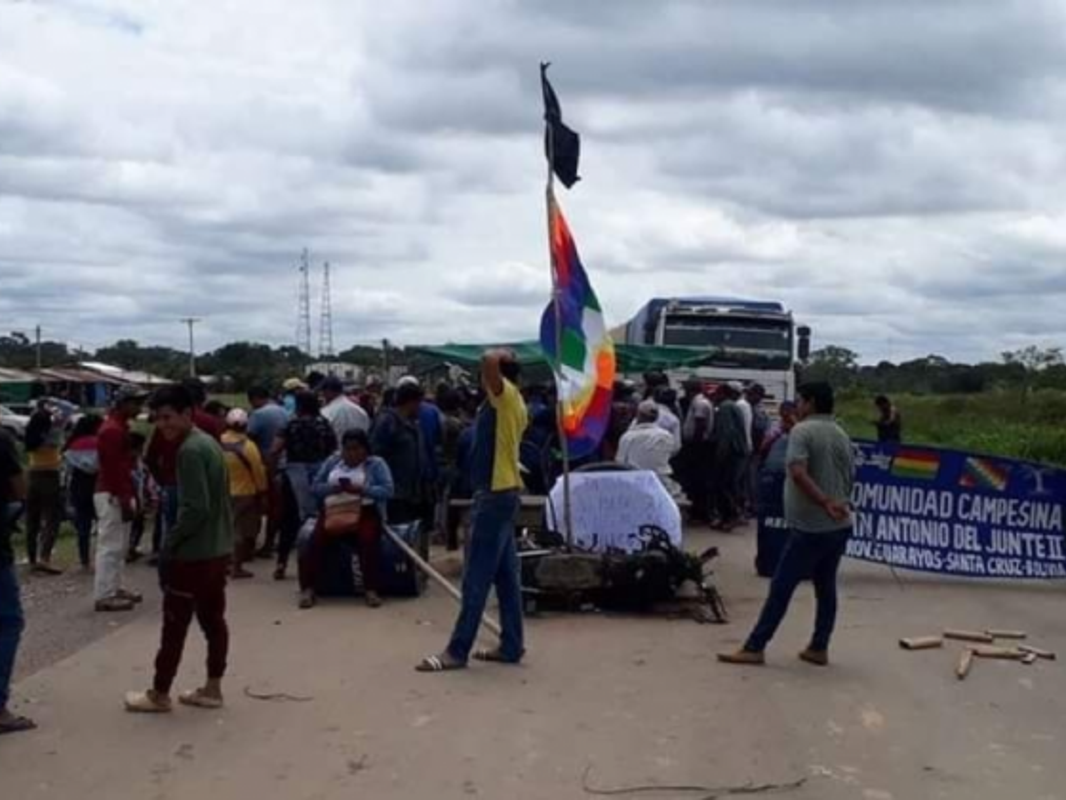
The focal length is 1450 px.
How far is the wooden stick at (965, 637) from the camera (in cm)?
1006.2
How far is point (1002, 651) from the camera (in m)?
9.47
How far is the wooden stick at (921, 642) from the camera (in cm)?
978.9
